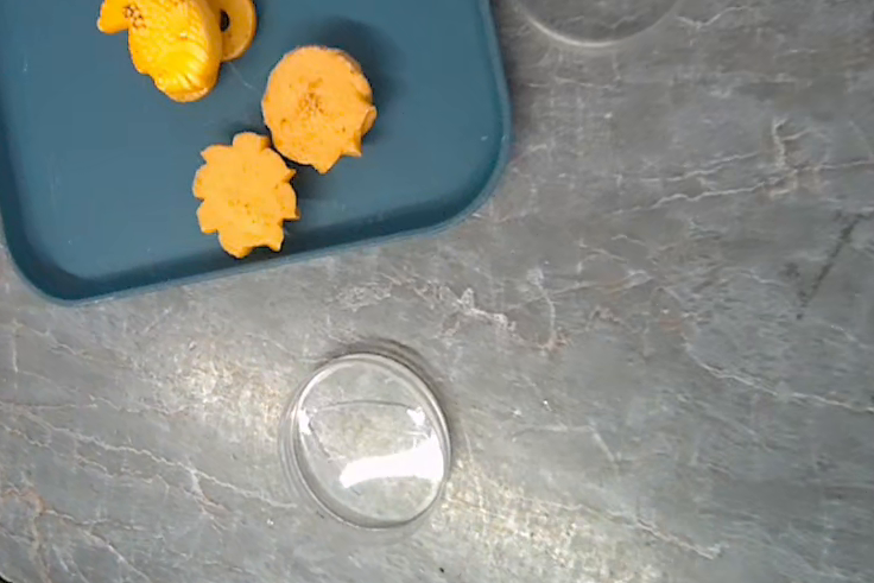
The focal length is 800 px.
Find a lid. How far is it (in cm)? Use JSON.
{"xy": [361, 431], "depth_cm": 30.4}
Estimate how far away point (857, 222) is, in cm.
24.5
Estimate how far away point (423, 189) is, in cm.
28.7
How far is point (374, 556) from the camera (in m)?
0.307
